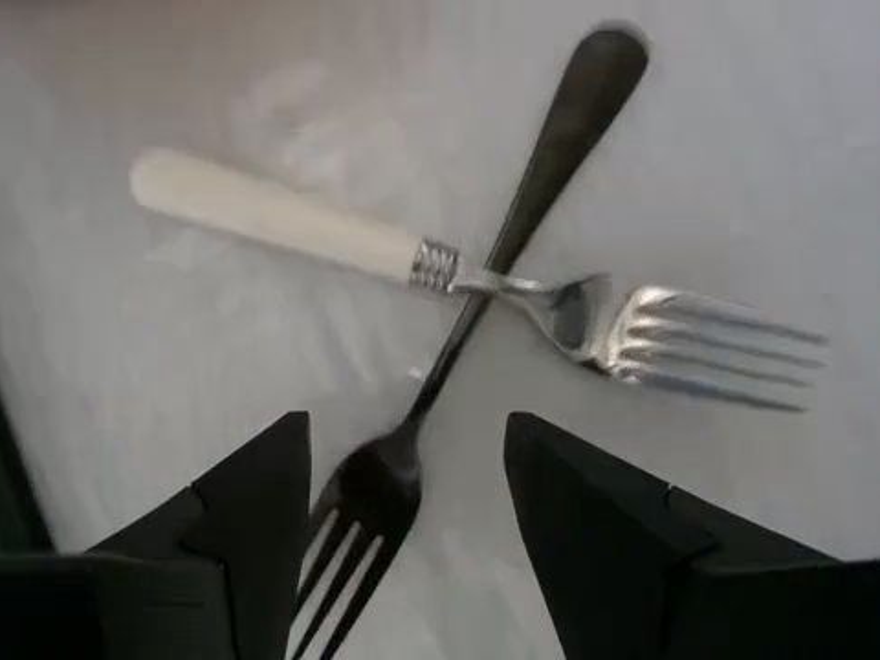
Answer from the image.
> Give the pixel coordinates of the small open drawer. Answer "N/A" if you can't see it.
N/A
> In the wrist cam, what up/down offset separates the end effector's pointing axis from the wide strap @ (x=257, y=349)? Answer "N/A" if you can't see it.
N/A
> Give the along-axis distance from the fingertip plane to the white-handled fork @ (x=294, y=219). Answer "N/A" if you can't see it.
0.052 metres.
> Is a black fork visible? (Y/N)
Y.
